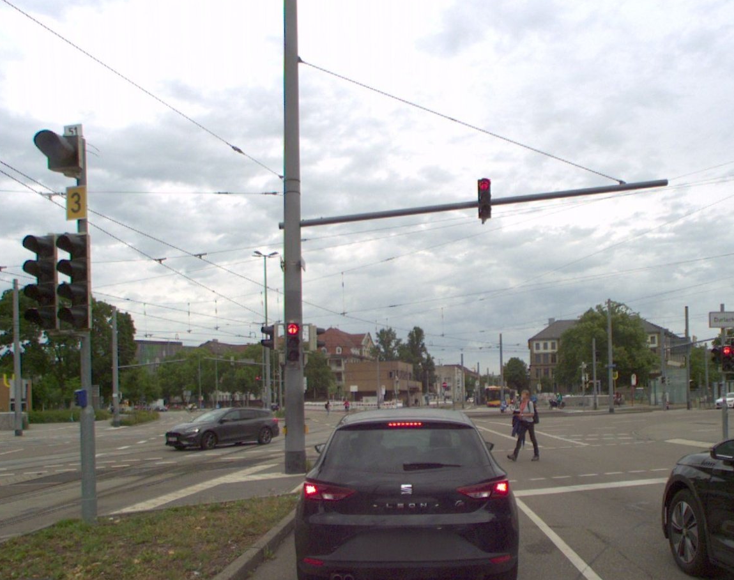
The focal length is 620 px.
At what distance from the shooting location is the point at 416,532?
4.08m

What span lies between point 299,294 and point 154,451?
11.4 metres

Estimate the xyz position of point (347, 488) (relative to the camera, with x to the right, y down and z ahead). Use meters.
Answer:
(-0.13, 1.44, 4.40)

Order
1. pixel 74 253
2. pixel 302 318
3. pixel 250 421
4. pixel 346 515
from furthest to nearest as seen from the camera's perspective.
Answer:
pixel 250 421, pixel 302 318, pixel 74 253, pixel 346 515

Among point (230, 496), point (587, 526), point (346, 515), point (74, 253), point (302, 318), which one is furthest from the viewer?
point (302, 318)

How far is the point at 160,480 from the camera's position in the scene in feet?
42.7

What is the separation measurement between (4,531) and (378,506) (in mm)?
6009

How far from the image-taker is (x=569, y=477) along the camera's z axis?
11.4 meters

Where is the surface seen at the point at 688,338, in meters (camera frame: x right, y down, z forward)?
(26.99, 4.02, 50.34)

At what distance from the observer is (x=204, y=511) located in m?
8.04

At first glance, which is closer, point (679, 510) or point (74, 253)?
point (679, 510)

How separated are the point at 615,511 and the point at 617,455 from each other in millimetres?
9394

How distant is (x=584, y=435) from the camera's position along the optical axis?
24621 mm

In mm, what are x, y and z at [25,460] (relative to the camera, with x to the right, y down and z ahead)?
(-10680, 5327, 19507)

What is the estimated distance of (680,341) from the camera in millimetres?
51121

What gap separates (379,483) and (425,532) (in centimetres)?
47

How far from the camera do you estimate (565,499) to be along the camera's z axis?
874 centimetres

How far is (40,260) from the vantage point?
301 inches

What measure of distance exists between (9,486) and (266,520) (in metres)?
8.17

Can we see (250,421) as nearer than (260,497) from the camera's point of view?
No

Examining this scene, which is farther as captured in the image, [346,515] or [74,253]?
[74,253]

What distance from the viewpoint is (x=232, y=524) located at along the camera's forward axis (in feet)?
22.7

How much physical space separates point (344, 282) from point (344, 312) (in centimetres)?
137
